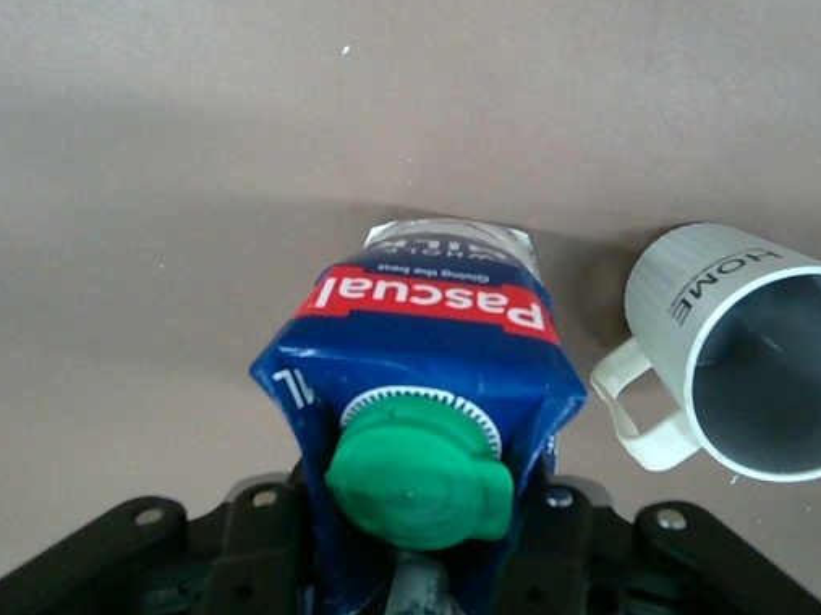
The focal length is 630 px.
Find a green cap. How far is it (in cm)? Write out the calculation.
Position in the image: (416, 473)
Opposite edges: (341, 439), (510, 516)
Apparent size = sqrt((510 - 341)^2 + (516 - 439)^2) = 186 px
Real size: about 3.3 cm
Depth = focal length * real size / apparent size = 630 * 3.3 / 186 = 11.2 cm
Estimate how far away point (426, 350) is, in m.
0.115
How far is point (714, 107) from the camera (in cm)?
28.5
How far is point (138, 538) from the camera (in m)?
0.103
